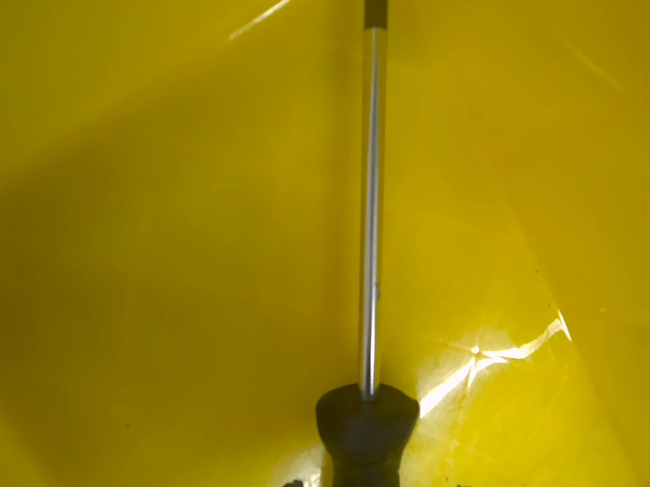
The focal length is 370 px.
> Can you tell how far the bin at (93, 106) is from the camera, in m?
0.107
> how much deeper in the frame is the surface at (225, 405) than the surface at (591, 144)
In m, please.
0.040
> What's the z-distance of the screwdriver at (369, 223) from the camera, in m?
0.101
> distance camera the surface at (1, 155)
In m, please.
0.108
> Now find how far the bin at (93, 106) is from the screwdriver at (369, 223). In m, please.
0.074
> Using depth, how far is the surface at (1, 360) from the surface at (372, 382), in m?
0.100
